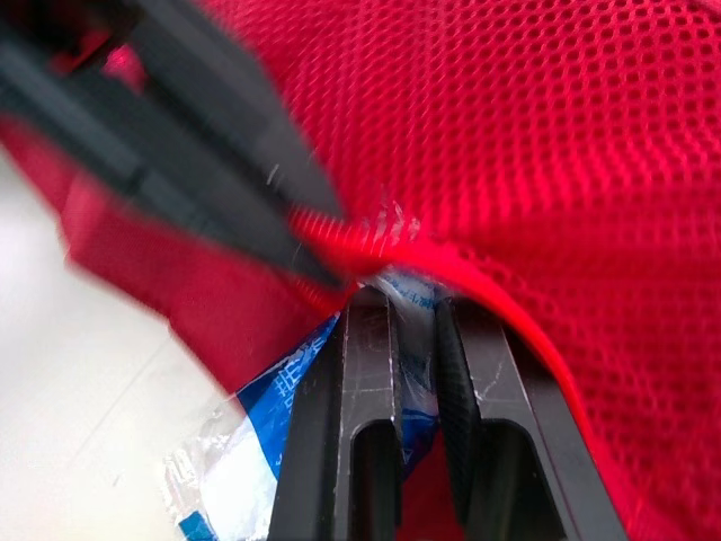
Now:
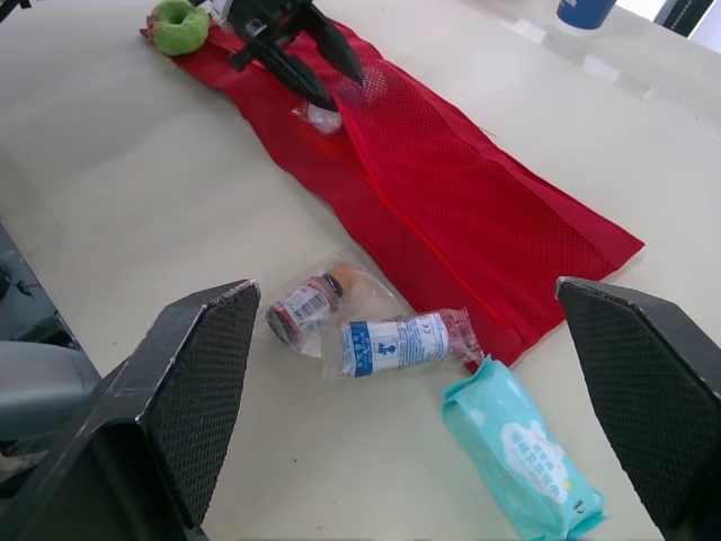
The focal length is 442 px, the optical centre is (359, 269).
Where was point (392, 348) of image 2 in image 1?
out of view
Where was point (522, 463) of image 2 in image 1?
out of view
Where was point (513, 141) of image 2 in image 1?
out of view
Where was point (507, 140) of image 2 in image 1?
out of view
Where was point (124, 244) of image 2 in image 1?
out of view
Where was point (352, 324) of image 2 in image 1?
out of view
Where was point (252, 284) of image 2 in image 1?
on the gripper
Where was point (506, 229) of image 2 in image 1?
out of view
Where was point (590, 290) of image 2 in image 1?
on the gripper
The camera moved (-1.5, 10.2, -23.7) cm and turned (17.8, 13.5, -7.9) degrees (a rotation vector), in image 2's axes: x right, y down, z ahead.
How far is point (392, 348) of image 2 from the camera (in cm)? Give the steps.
Same point in image 1: out of view, so can't triangulate
Depth by eye ≈ 25.8 cm
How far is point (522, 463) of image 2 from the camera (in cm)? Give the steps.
Same point in image 1: out of view, so can't triangulate
Depth by eye ≈ 21.9 cm
